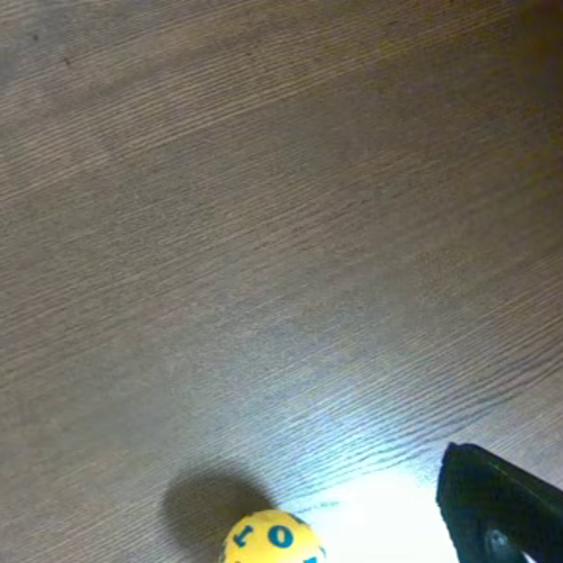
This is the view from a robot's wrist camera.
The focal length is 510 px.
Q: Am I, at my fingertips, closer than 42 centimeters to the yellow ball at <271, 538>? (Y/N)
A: Y
